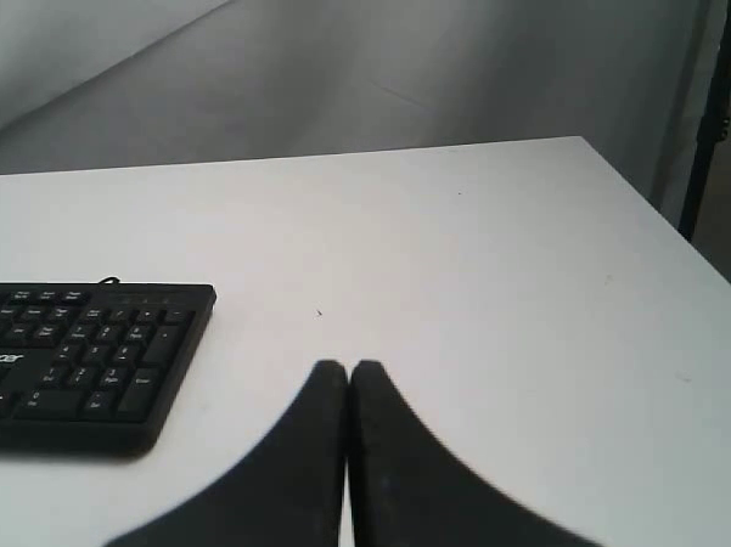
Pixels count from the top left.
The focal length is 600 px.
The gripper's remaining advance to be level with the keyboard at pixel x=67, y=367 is 21 cm.
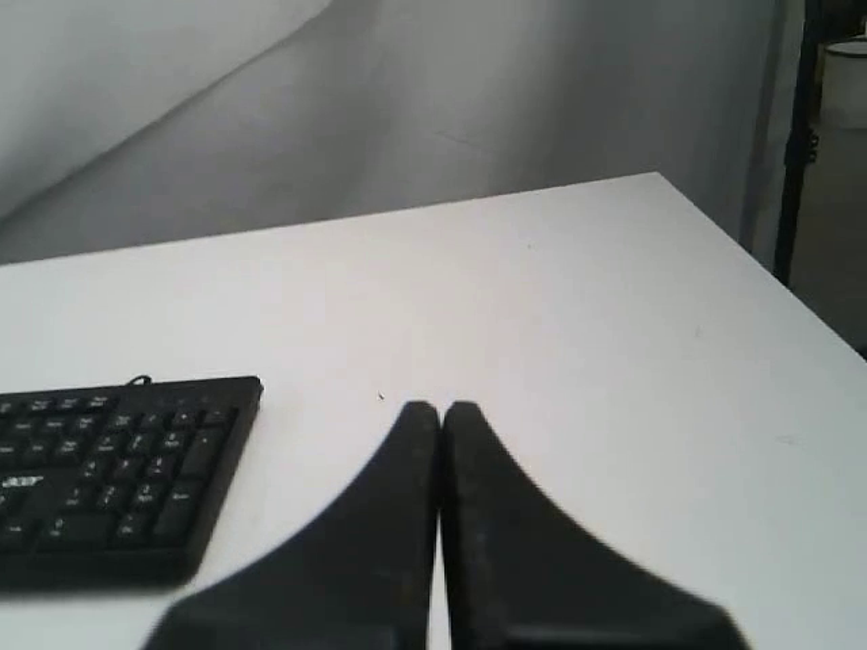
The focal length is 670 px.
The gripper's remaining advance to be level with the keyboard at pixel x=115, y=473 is 20 cm.
